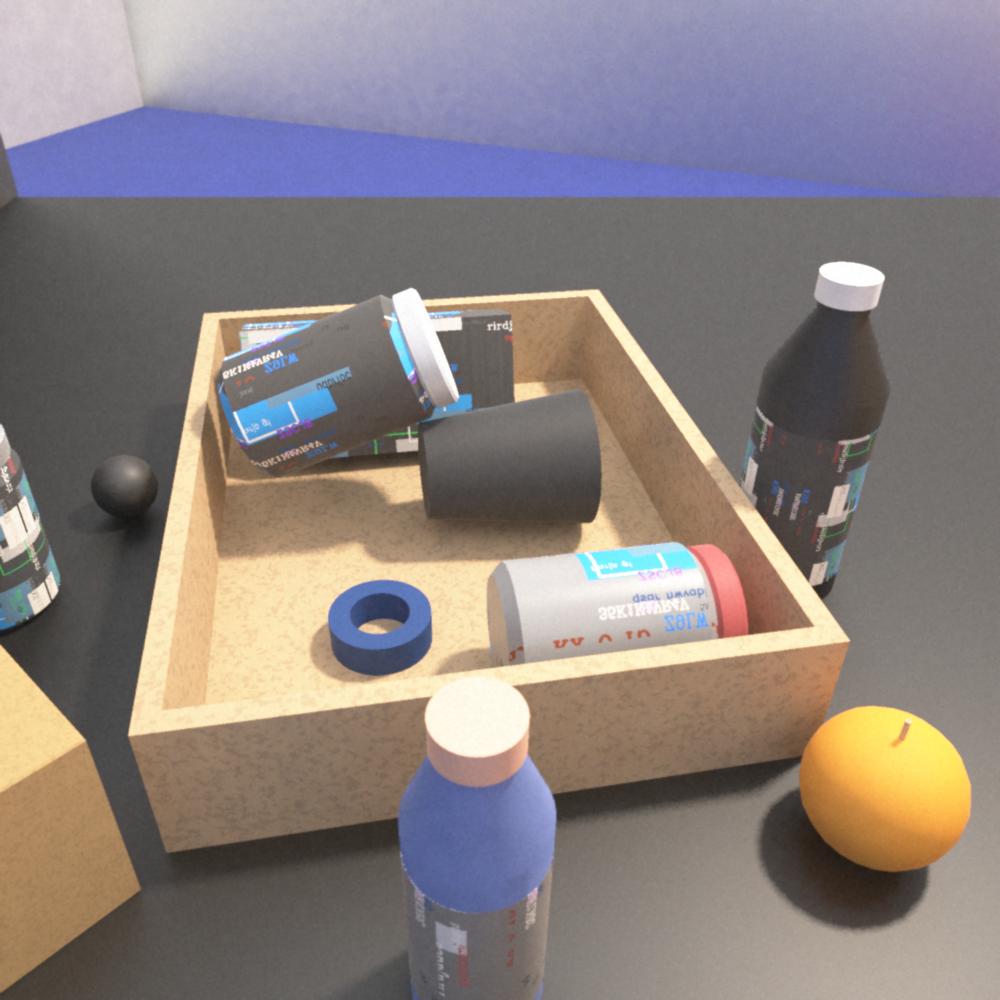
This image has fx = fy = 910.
- What is the distance between the camera and the jar at pixel (x=336, y=384)? I need it in centimetres.
- Close to 50.9 centimetres.
- need distance the bottle at pixel (x=819, y=423) to the jar at pixel (x=336, y=384)
I need it in centimetres.
- roughly 25.9 centimetres
- Which one is more distant from the lens: the bottle at pixel (x=819, y=423) or pixel (x=96, y=37)?
- It would be pixel (x=96, y=37).
- Give me the range from the camera to pixel (x=289, y=741). I need it in centimetres.
- Looks like 36.7 centimetres.
- From the camera's viewpoint, is pixel (x=153, y=653) closer in than pixel (x=757, y=483)? Yes or no?
- Yes
- Quick one: depth of pixel (x=943, y=433)? I need it in centimetres.
- I'd estimate 69.1 centimetres.
- Which has the lower depth value, pixel (x=513, y=139) or pixel (x=601, y=543)?
- It's pixel (x=601, y=543).
- Estimate how far pixel (x=289, y=741) lies from pixel (x=513, y=139) in the physical scene. I need it in centimetres.
- About 380.9 centimetres apart.
